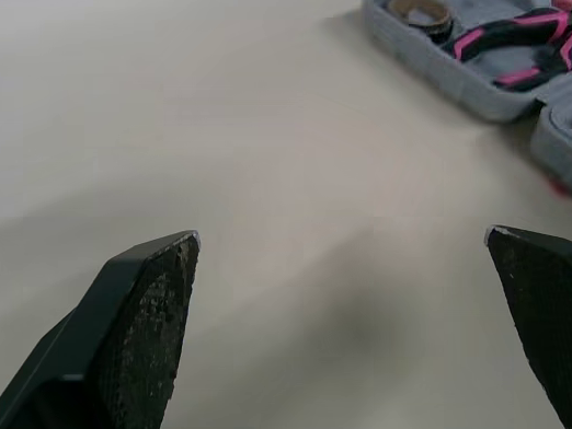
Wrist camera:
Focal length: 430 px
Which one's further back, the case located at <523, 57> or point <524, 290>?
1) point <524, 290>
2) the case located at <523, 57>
2)
